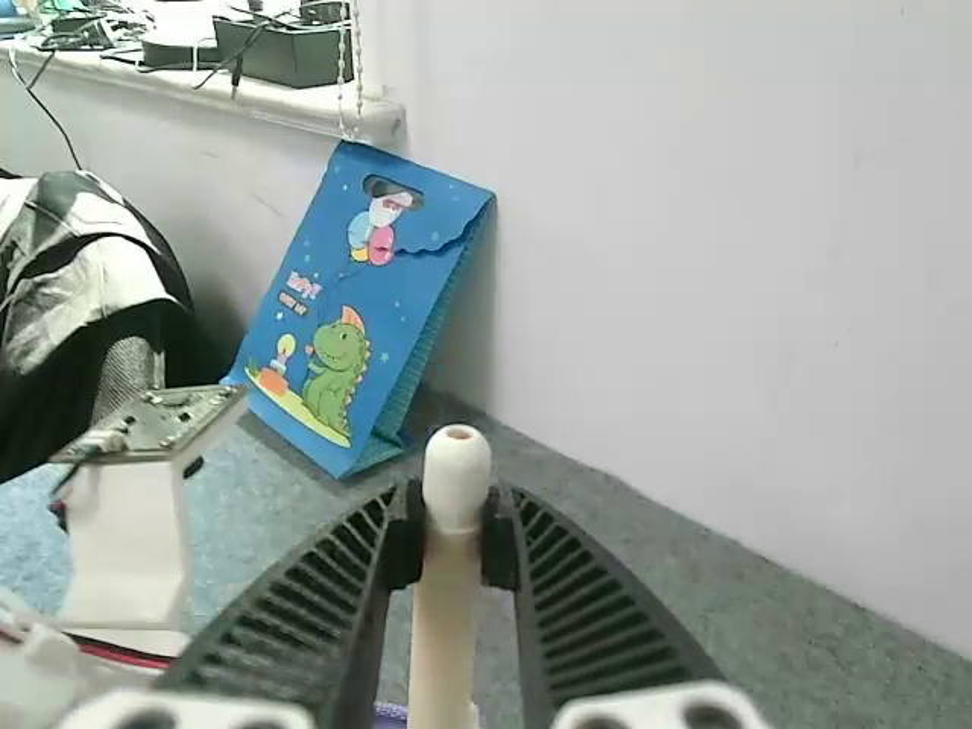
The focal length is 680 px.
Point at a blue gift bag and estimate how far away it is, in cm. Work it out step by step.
Position in the image: (357, 312)
Endpoints: (300, 450), (410, 161)
Size in pixels = √((410 − 300)² + (450 − 161)²) = 309 px
Actual size ≈ 28.2 cm
Distance from the camera = focal length × actual size ÷ size in pixels = 680 × 28.2 ÷ 309 = 62.1 cm
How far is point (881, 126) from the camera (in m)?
0.376
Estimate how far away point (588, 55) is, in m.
0.481
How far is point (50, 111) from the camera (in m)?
1.241
